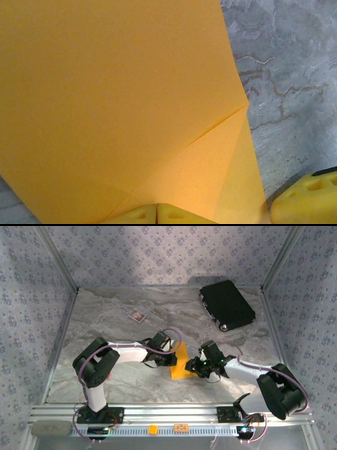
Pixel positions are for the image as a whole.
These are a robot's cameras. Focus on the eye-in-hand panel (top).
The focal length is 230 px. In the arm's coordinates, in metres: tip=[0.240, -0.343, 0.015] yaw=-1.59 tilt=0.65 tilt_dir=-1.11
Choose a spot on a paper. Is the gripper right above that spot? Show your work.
Paper: at (107, 94)
Where the gripper would land: (153, 215)
Offset right in the image: about -0.019 m
Offset up in the image: about 0.050 m
Image right, in the arm's axes = (cos(yaw), sin(yaw)) = (cos(-1.59), sin(-1.59)) = (-0.019, -1.000)
Image up, in the arm's axes = (-sin(yaw), cos(yaw)) = (1.000, -0.019)
Move = offset right * image right + offset up * image up = -0.019 * (-0.019, -1.000) + 0.050 * (1.000, -0.019) = (0.050, 0.018) m
Target = tip + move = (0.240, -0.343) + (0.050, 0.018) = (0.290, -0.325) m
Distance to move = sqrt(0.050^2 + 0.018^2) = 0.053 m
Lined up (within 0.02 m)? 0.053 >= 0.02, so no
